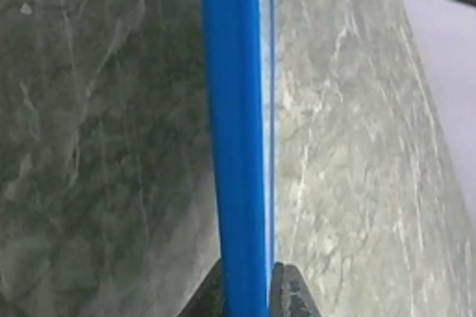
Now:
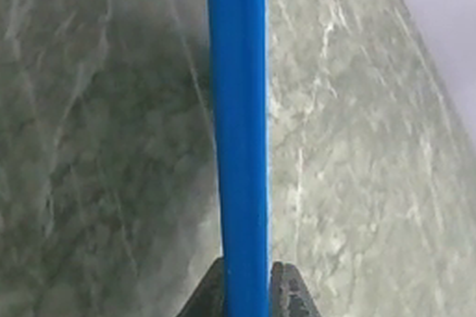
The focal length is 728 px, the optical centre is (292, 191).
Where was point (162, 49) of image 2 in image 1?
[193, 22]
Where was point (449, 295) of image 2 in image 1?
[421, 314]
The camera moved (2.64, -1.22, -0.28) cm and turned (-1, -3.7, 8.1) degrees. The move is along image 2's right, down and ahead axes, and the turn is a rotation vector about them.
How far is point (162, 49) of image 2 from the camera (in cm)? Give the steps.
In image 1: (193, 22)
Lens distortion: small
Without the rotation = (193, 22) rotated by (1, 3.7, -8.1) degrees = (217, 22)
Shift in x = 217 - 162 = 55 px
Pixels from centre = 217 - 292 = -75 px
Depth = (focal length * move right - pixels from centre * move ahead) / shift = (728 * 2.64 - (-75) * (-0.28)) / 55 = (1921.92 - 21) / 55 = 1900.92 / 55 = 34.6 cm
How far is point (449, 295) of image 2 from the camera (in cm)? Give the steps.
In image 1: (421, 314)
Lens distortion: small
Without the rotation = (421, 314) rotated by (1, 3.7, -8.1) degrees = (485, 280)
Shift in x = 485 - 449 = 36 px
Pixels from centre = 485 - 292 = 193 px
Depth = (focal length * move right - pixels from centre * move ahead) / shift = (728 * 2.64 - 193 * (-0.28)) / 36 = (1921.92 - (-54.04)) / 36 = 1975.96 / 36 = 54.9 cm
